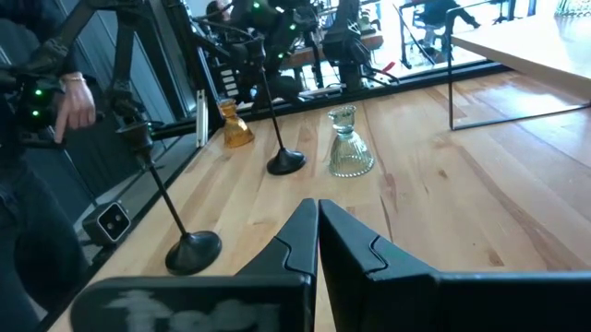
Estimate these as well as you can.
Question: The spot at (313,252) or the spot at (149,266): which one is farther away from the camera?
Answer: The spot at (149,266).

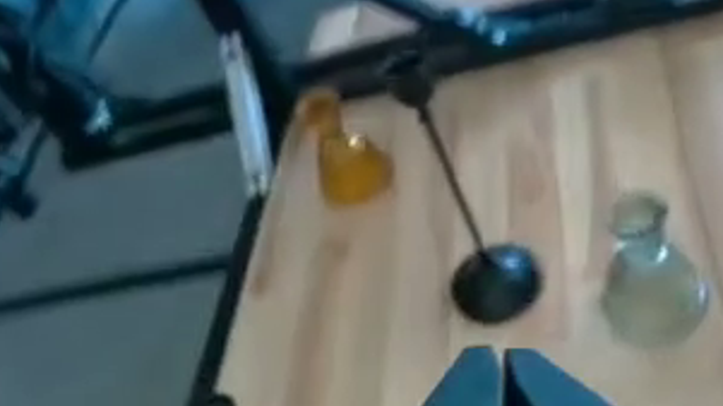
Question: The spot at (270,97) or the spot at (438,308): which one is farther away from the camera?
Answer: The spot at (270,97).

